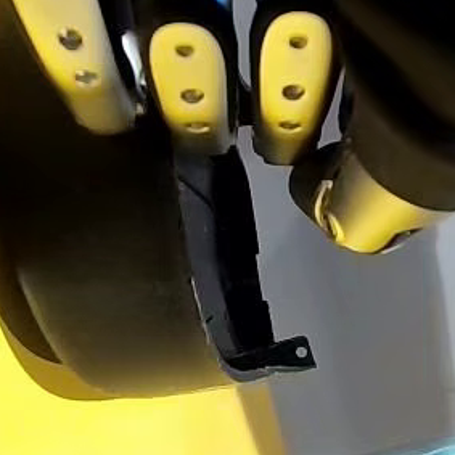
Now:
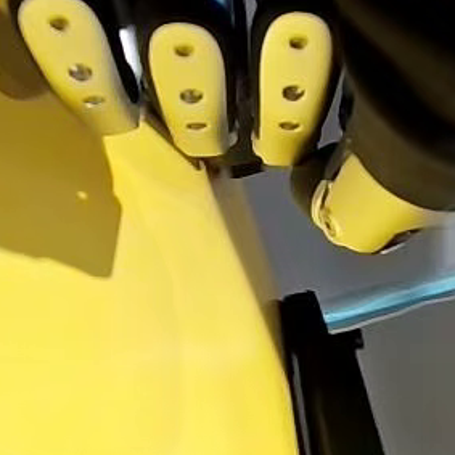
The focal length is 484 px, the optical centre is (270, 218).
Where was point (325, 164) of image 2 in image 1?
on the gripper
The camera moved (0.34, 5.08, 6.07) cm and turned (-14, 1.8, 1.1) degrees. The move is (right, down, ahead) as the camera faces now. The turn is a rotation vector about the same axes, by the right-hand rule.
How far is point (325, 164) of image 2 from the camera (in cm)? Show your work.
Same point in image 1: it moves with the camera, so can't triangulate
Estimated depth ≈ 10.2 cm
